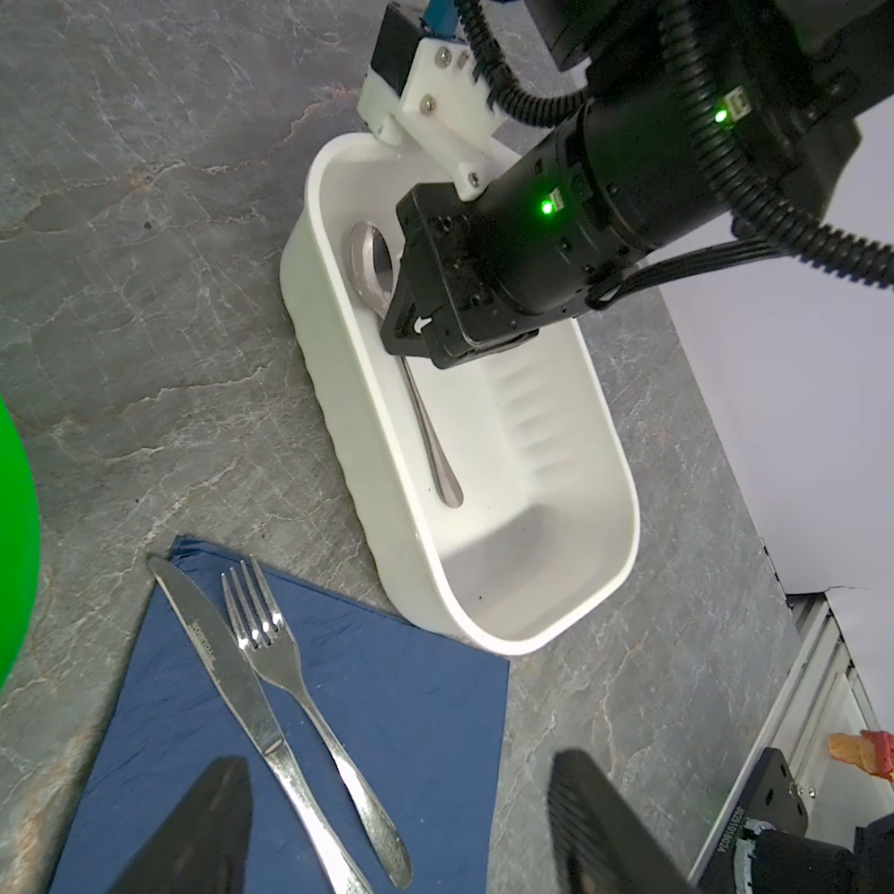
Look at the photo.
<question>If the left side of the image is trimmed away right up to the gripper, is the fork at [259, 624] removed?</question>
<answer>yes</answer>
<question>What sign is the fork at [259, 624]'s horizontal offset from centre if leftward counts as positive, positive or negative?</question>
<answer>positive</answer>
